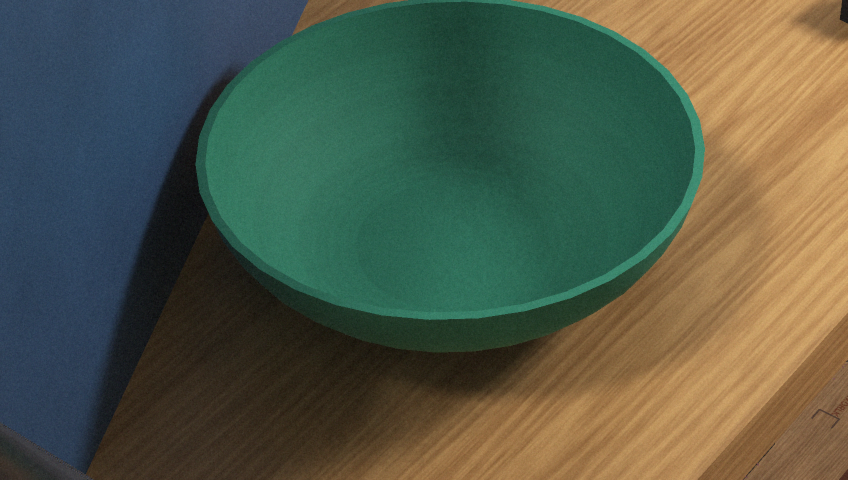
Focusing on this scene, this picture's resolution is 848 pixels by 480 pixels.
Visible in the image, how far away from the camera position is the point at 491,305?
60.7 cm

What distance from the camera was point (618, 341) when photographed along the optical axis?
599mm

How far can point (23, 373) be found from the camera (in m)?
0.510

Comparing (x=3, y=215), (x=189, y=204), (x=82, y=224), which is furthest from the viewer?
(x=189, y=204)

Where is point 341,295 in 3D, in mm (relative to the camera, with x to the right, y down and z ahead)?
(-26, 18, 611)

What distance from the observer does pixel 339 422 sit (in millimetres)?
578

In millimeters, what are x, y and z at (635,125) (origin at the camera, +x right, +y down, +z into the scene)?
(70, -38, 636)

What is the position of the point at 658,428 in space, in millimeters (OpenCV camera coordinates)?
(70, 56, 571)

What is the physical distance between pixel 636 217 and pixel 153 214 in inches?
6.03

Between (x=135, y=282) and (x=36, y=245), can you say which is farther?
(x=135, y=282)

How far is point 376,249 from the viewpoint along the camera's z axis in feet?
2.062

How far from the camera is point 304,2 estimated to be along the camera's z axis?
2.418 feet

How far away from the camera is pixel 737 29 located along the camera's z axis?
28.28 inches

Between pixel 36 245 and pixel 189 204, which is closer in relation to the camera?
pixel 36 245

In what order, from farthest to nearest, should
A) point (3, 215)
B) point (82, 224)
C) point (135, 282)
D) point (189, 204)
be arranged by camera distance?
point (189, 204)
point (135, 282)
point (82, 224)
point (3, 215)

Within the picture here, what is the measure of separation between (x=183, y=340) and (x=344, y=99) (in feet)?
0.351

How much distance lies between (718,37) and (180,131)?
0.217m

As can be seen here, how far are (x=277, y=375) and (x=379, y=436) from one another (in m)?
0.041

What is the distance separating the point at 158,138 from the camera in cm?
59.2

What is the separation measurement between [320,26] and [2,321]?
0.197 m

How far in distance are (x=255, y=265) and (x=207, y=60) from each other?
0.097 metres

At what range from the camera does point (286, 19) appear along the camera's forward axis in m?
0.715
